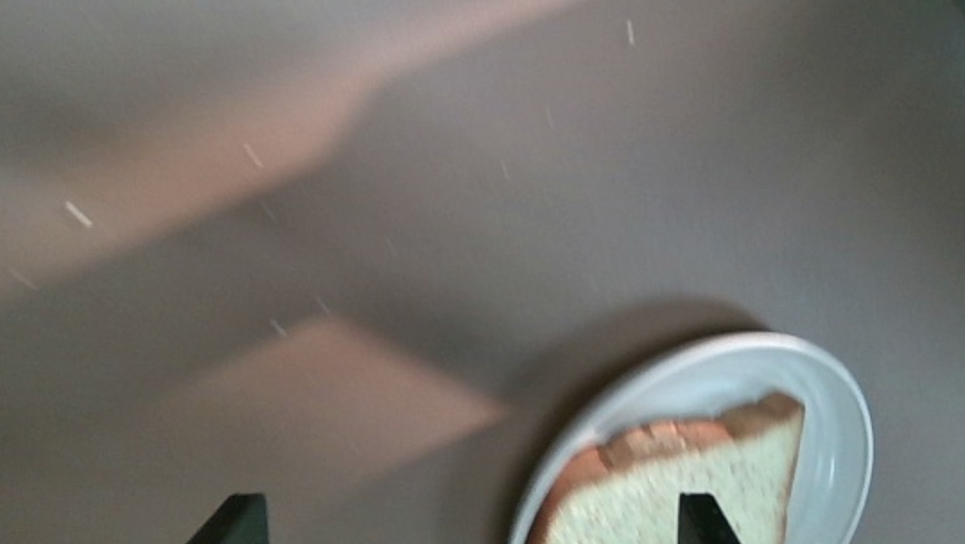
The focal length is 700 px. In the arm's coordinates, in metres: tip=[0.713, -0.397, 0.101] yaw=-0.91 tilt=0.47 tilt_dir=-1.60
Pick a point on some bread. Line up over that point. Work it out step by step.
Bread: at (657, 526)
Where the gripper would land: (383, 312)
Error right in the picture ~ 0.111 m
Error up in the picture ~ -0.123 m
Picture right, in the arm's axes = (cos(yaw), sin(yaw)) = (cos(-0.91), sin(-0.91)) = (0.614, -0.790)
Picture up, in the arm's axes = (-sin(yaw), cos(yaw)) = (0.790, 0.614)
Move = error right * picture right + error up * picture up = 0.111 * (0.614, -0.790) + (-0.123) * (0.790, 0.614) = (-0.029, -0.163) m
New position = tip + move = (0.713, -0.397) + (-0.029, -0.163) = (0.684, -0.560) m
Distance to move = sqrt((-0.029)**2 + (-0.163)**2) = 0.166 m
Already lined up (within 0.02 m)? 0.166 >= 0.02, so no
